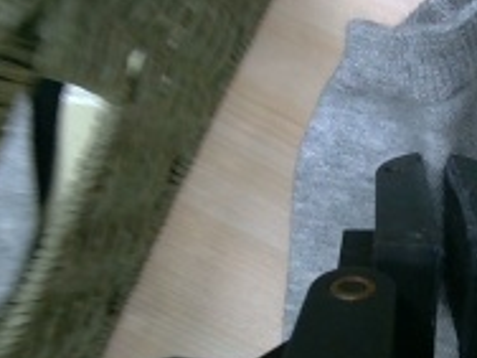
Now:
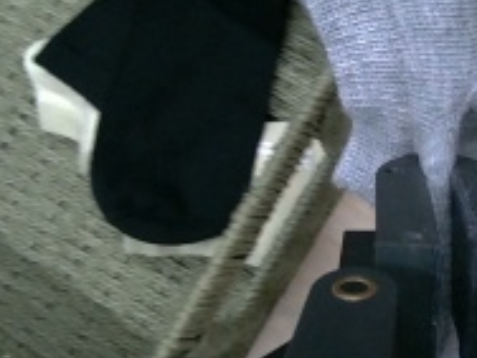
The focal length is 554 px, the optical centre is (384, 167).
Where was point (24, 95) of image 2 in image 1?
out of view
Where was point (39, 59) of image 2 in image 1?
out of view
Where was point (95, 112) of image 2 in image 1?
out of view
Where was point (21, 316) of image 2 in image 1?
out of view
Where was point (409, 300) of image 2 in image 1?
on the gripper
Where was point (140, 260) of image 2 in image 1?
out of view
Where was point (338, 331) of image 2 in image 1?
on the gripper
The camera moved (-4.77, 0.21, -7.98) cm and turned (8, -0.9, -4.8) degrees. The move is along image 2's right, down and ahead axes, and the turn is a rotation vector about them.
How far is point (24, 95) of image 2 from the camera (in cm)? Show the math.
Same point in image 1: out of view, so can't triangulate
Depth by eye ≈ 32.2 cm
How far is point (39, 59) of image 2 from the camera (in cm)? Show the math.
Same point in image 1: out of view, so can't triangulate
Depth by eye ≈ 29.1 cm
